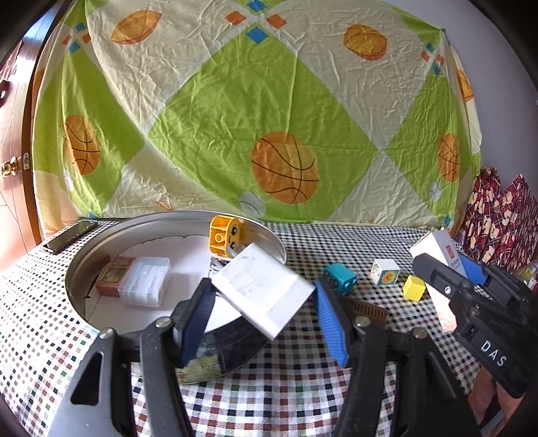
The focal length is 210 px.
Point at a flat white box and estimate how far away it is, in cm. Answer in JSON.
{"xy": [265, 289], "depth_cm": 10.6}
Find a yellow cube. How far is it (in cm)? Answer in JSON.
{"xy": [415, 287], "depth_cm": 23.8}
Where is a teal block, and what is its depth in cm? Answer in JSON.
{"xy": [339, 274], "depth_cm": 25.8}
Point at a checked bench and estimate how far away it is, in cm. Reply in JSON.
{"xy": [302, 386], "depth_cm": 13.9}
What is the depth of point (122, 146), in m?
0.37
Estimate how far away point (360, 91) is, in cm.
35.6
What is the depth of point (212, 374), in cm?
13.6
